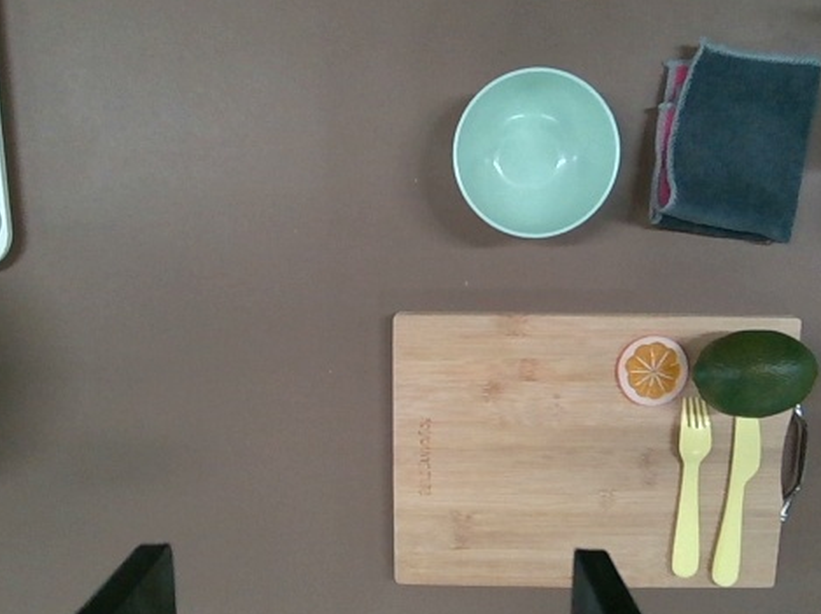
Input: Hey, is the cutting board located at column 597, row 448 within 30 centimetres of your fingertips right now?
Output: nope
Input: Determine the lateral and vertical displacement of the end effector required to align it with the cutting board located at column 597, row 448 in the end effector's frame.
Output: right: 15.9 centimetres; down: 9.4 centimetres
